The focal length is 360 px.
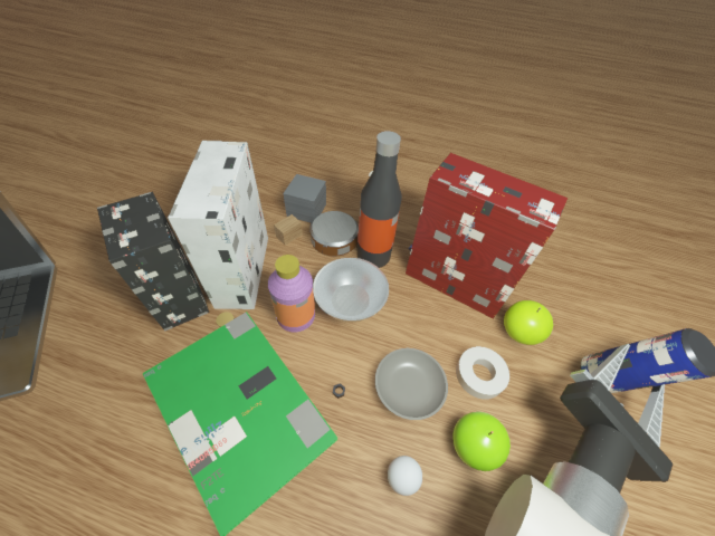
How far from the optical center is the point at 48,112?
0.862 m

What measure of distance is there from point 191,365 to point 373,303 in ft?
0.894

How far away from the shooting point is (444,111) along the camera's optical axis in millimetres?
951

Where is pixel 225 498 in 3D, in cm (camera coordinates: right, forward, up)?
(-14.6, 40.0, -25.5)

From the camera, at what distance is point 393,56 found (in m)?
1.141

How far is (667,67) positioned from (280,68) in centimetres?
125.1

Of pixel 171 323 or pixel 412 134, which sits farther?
pixel 412 134

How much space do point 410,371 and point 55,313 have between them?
0.532 m

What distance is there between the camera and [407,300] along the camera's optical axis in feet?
1.911

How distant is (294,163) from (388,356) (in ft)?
1.595

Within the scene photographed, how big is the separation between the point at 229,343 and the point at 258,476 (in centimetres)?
17.8

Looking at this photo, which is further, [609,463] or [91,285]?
[91,285]

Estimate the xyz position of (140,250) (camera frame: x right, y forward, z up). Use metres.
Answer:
(-0.247, 0.411, 0.020)

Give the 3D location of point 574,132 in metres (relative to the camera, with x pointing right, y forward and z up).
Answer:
(0.551, 0.917, 0.344)

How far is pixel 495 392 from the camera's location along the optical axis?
47.8 cm

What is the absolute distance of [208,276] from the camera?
1.609 ft

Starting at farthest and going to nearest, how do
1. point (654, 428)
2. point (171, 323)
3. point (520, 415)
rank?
point (171, 323) > point (520, 415) > point (654, 428)

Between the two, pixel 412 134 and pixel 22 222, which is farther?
pixel 412 134

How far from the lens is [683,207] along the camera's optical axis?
29.83 inches

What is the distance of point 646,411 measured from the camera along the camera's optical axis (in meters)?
0.413

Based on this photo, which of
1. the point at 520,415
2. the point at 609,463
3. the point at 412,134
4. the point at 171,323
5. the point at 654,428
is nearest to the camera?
the point at 609,463

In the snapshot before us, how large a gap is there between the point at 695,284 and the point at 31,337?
3.455ft

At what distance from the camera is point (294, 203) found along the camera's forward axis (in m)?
0.651
